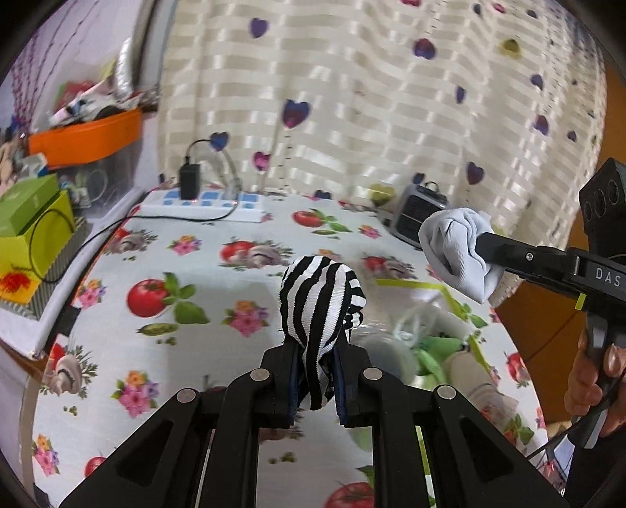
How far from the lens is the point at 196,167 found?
1.281ft

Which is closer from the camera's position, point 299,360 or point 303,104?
point 299,360

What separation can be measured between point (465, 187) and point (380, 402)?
70.1 cm

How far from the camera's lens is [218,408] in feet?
0.208

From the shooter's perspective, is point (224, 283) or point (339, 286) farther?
point (224, 283)

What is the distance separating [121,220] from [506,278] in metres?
1.272

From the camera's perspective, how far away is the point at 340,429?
0.207 m

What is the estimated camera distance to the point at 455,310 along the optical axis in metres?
0.345

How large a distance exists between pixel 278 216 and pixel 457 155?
519 millimetres

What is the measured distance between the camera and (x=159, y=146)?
43.0cm

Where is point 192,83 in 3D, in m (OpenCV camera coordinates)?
(-0.242, -0.370, 0.338)

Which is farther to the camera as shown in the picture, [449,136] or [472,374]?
[449,136]

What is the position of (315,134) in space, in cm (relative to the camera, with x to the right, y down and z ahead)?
(0.7, -27.8, 45.9)

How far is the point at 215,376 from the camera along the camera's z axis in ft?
0.728

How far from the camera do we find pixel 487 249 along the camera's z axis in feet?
0.396

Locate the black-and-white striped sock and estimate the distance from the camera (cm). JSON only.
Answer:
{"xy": [321, 301], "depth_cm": 10.2}

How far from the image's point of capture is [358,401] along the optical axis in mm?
68

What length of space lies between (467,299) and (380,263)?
208mm
